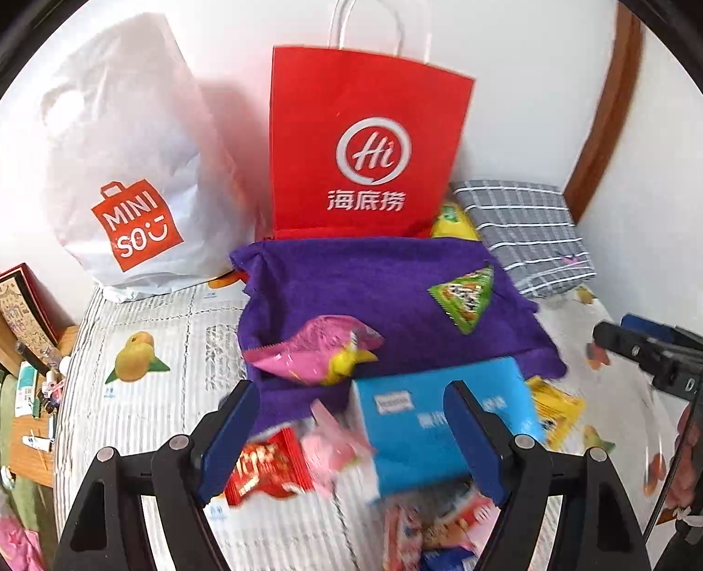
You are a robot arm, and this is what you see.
hey which is further back, pixel 176,116 or pixel 416,69 Answer: pixel 416,69
Tell me the distance between pixel 421,254 and pixel 355,221. [mm] Number only. Answer: 109
Quick check: how far is pixel 176,116 from pixel 472,337 in mm? Number only. Answer: 388
Estimate the distance from the camera to pixel 421,254. [mm] Number only. Answer: 399
Compared to pixel 270,488, how much farther from the lens is pixel 302,305 in mm? Number only. Answer: 158
Quick one: pixel 355,221 nearer the lens than pixel 472,337? (Y/N) Answer: N
Using depth, how far is pixel 416,69 from pixel 302,305 in mm? Number only. Answer: 297
